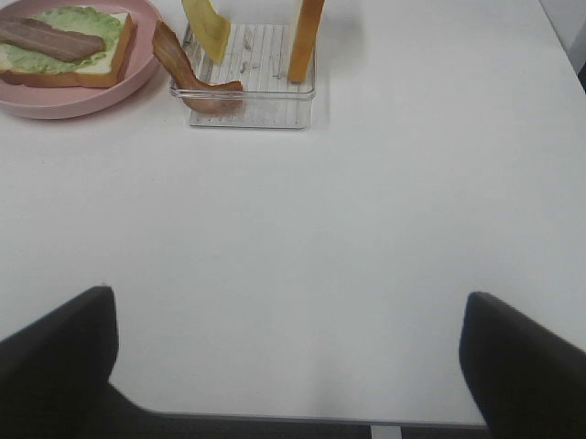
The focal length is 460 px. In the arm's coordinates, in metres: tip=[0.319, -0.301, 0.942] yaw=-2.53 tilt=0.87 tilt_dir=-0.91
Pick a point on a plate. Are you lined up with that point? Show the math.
Plate: at (35, 102)
Going straight down, the gripper lands at: (303, 404)
Offset right in the image ≈ -0.265 m
Offset up in the image ≈ 0.282 m
Image right, in the arm's axes = (cos(yaw), sin(yaw)) = (cos(-2.53), sin(-2.53)) = (-0.819, -0.574)
Image up, in the arm's axes = (-sin(yaw), cos(yaw)) = (0.574, -0.819)
Move = offset right × image right + offset up × image up = -0.265 × (-0.819, -0.574) + 0.282 × (0.574, -0.819) = (0.379, -0.079) m
Goal = tip + move = (0.319, -0.301) + (0.379, -0.079) = (0.698, -0.380) m
Length of the move = √(0.379² + (-0.079)²) = 0.387 m
Lined up (within 0.02 m)? 0.387 ≥ 0.02, so no
